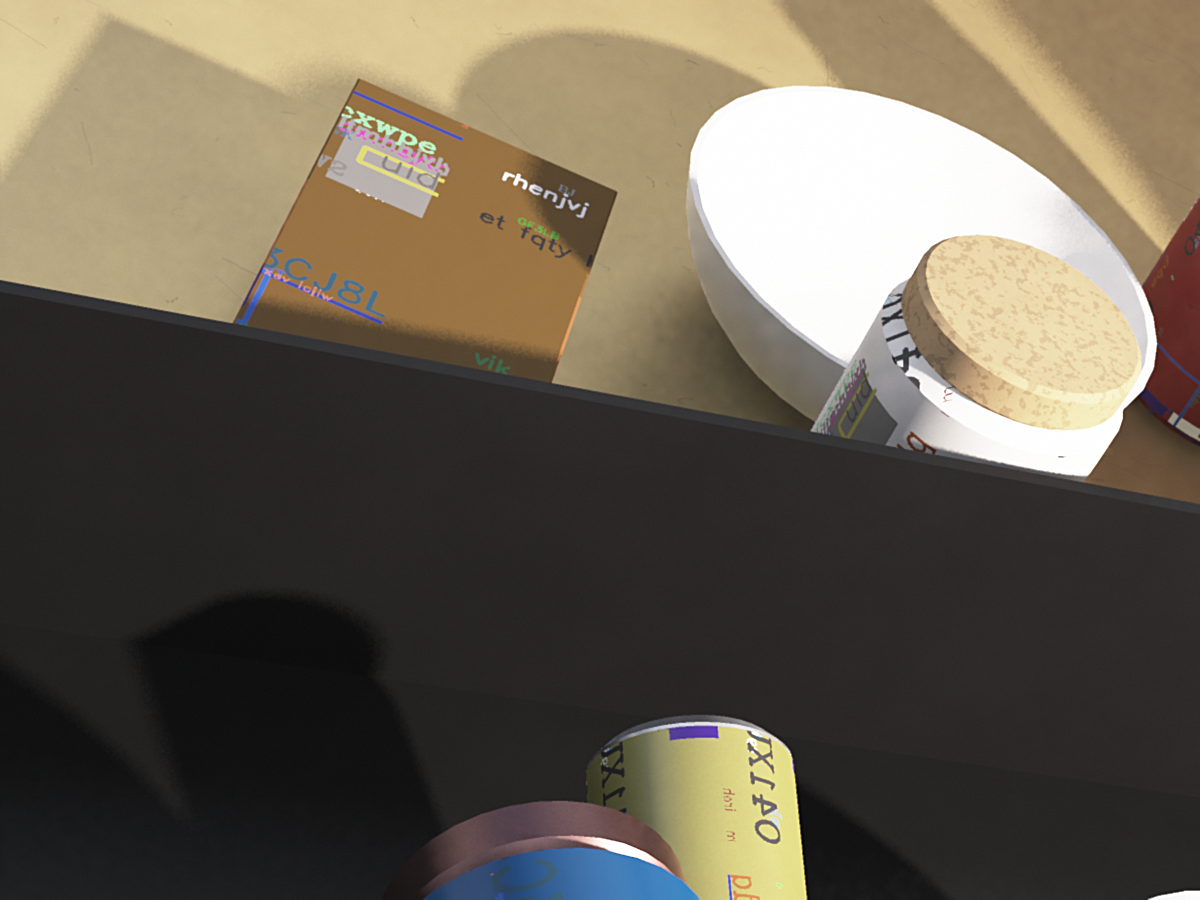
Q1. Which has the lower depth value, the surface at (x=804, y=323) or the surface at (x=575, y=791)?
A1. The surface at (x=575, y=791) is nearer the lens.

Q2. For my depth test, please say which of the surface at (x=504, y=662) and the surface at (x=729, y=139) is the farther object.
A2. The surface at (x=729, y=139) is the farther one.

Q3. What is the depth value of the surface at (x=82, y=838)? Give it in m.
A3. Depth: 0.750m.

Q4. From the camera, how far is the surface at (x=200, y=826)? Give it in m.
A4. Maybe 0.768m.

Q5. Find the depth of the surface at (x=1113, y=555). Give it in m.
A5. Close to 0.840m.

